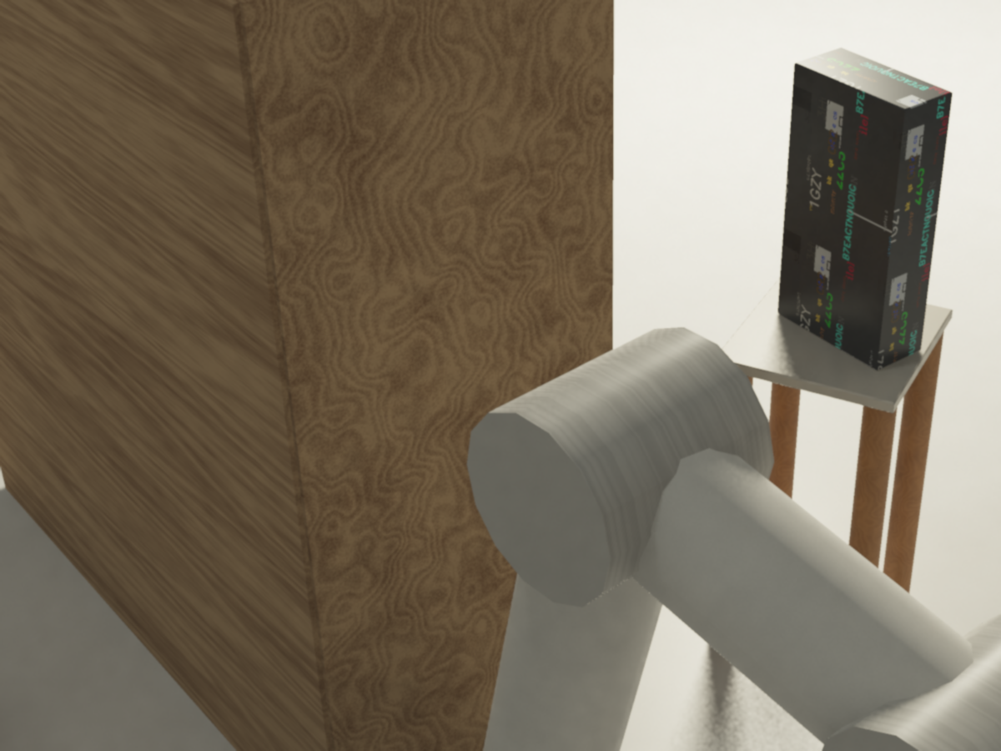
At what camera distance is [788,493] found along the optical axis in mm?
1206

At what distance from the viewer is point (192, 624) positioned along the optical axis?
108.1cm

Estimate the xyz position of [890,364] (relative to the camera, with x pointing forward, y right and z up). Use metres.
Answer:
(1.028, 0.244, 0.007)

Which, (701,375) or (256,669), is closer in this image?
(701,375)

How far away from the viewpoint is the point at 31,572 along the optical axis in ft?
4.161

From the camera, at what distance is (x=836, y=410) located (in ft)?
4.640

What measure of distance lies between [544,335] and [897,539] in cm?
38.6

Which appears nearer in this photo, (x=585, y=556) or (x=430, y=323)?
(x=585, y=556)

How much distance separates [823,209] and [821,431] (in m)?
0.412

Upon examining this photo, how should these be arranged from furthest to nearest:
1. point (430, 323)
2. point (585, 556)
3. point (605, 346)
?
point (605, 346), point (430, 323), point (585, 556)

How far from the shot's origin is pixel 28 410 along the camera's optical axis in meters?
1.215

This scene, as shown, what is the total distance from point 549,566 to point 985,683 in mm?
176

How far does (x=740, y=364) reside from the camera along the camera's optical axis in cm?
103.6

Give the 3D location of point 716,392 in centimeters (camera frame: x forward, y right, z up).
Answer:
(66.7, 8.8, -0.7)

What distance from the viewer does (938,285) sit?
158.6 cm

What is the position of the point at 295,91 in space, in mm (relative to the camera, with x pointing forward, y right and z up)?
(747, -93, 129)

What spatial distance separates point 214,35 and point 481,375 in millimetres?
253

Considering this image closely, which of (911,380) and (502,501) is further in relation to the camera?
(911,380)

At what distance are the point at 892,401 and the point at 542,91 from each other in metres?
0.310

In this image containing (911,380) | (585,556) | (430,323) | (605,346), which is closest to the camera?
(585,556)

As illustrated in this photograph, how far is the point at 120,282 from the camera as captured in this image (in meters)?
0.954

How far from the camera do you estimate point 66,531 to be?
125.4cm

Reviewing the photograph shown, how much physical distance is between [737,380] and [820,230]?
1.227 ft
